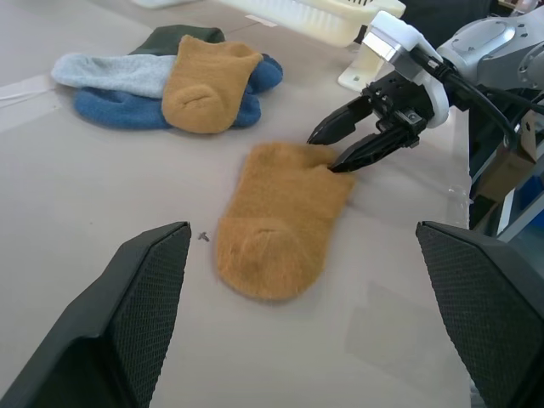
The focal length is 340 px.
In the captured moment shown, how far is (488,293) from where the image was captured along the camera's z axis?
0.071 metres

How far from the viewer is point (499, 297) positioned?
6.7 cm

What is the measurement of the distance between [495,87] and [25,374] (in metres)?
0.350

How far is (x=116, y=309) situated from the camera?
0.199ft

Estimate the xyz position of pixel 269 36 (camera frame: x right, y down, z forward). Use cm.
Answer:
(-0.5, -27.8, 54.6)

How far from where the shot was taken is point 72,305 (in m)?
0.063

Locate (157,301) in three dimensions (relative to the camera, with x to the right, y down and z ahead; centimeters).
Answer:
(-2.6, 2.2, 7.7)

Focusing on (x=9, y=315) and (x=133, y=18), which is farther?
(x=133, y=18)

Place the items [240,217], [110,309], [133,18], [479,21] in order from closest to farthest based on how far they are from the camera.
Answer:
[110,309] < [240,217] < [479,21] < [133,18]

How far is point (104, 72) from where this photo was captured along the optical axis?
321 mm

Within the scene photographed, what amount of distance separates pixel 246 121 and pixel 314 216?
0.436ft

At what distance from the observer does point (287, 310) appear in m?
0.193

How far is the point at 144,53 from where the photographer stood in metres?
0.369

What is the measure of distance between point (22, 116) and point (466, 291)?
0.324 m

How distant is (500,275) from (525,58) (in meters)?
0.286

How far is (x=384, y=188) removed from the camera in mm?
307

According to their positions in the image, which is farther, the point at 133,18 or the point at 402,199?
the point at 133,18

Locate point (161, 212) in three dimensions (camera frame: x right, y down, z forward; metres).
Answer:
(-0.075, 0.005, 0.226)

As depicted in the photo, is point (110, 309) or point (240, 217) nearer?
point (110, 309)

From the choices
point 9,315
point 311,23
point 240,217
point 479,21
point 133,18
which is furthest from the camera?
point 133,18

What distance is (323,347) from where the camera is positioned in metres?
0.182

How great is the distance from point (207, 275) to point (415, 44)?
0.696 ft
